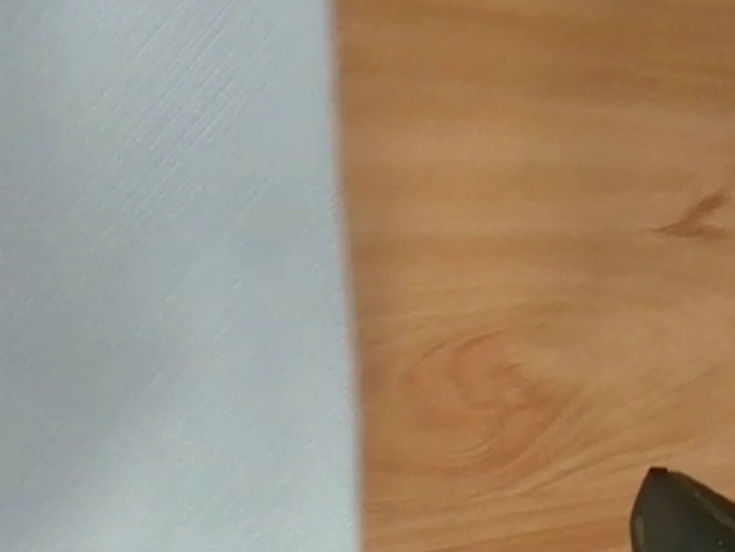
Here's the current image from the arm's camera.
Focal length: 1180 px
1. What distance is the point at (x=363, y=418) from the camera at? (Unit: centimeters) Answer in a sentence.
From the viewpoint of this photo, the point at (x=363, y=418) is 23.6cm away.
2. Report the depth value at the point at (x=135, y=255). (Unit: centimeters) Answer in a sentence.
The point at (x=135, y=255) is at a depth of 20.1cm.
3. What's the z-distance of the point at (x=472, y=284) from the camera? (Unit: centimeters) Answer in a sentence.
Along the camera's viewing axis, the point at (x=472, y=284) is 24.8cm out.
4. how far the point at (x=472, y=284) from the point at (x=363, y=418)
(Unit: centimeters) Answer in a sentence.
The point at (x=363, y=418) lies at a distance from the point at (x=472, y=284) of about 3.7cm.
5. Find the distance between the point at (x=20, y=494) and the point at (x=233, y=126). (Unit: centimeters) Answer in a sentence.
A string stretched from the point at (x=20, y=494) to the point at (x=233, y=126) would measure 7.4cm.
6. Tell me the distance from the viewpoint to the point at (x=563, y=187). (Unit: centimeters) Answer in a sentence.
From the lens, the point at (x=563, y=187) is about 25.9cm away.
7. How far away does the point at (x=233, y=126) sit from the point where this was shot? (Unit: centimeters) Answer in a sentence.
The distance between the lens and the point at (x=233, y=126) is 20.9cm.
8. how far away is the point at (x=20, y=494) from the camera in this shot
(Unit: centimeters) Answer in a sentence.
The range from the camera to the point at (x=20, y=494) is 19.4cm.
